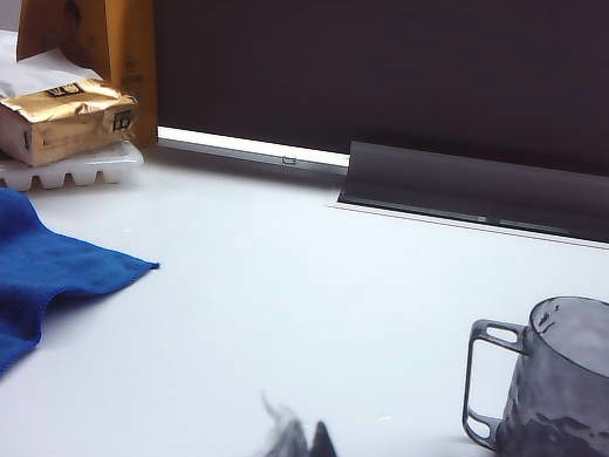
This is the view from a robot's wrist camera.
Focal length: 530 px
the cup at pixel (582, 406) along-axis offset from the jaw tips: 5 in
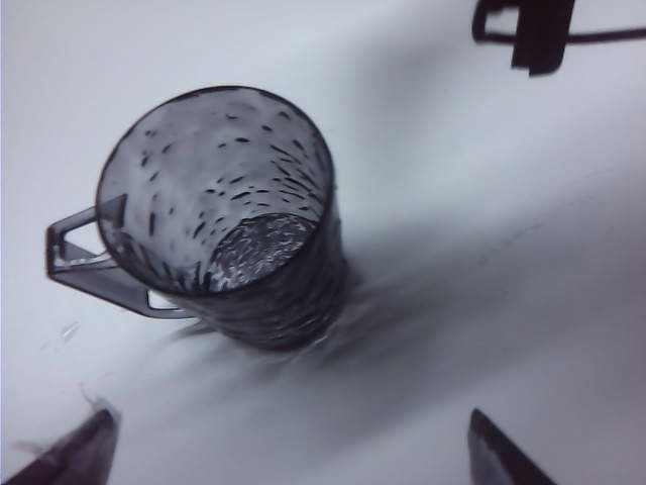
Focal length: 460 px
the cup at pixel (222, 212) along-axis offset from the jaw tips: 6 in
